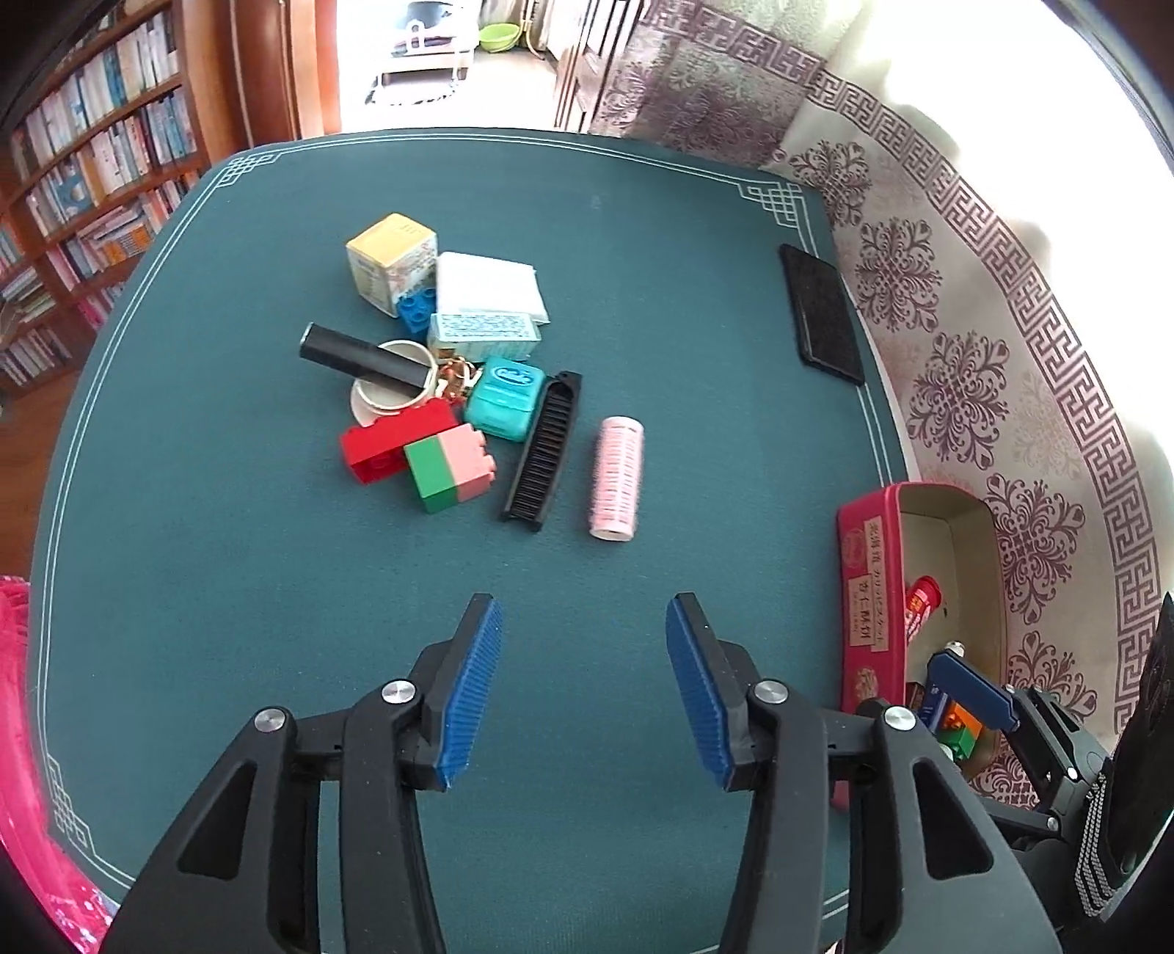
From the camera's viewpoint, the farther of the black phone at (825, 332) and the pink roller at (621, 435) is the black phone.
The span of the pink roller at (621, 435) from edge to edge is 2.6 cm.
